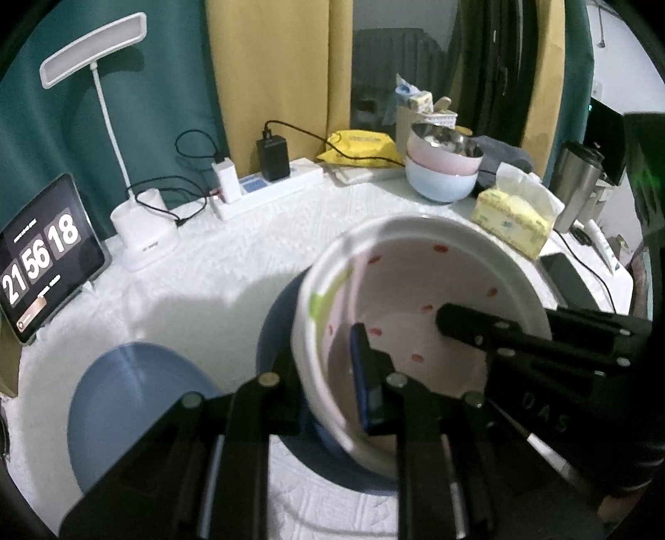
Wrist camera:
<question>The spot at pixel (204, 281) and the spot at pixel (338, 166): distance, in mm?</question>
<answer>~287 mm</answer>
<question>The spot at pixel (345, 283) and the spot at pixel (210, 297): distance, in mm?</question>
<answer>~201 mm</answer>
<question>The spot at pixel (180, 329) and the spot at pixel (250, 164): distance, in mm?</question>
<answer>~296 mm</answer>
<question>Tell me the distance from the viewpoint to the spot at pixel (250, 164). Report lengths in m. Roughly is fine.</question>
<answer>~0.40 m</answer>
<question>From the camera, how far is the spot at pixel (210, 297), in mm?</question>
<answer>~259 mm</answer>
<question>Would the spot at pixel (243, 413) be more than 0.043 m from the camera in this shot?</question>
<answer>yes</answer>
